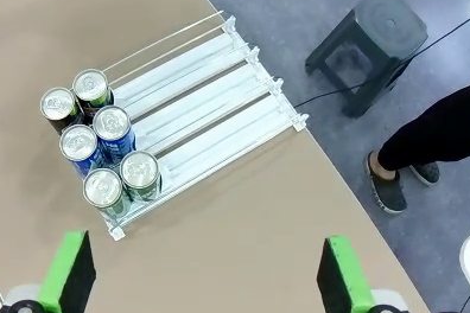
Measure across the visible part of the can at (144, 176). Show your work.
Physical size ≈ 5.2 cm
Edges: (121, 176), (160, 176)
Size in pixels = 160 − 121 = 39 px
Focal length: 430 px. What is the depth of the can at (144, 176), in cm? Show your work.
Distance = focal length × physical size ÷ size in pixels = 430 × 5.2 ÷ 39 = 57.3 cm
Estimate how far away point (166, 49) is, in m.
0.783
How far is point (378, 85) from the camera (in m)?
1.518
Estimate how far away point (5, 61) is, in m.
0.759
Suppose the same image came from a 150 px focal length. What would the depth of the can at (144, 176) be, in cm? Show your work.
Distance = focal length × physical size ÷ size in pixels = 150 × 5.2 ÷ 39 = 20.0 cm
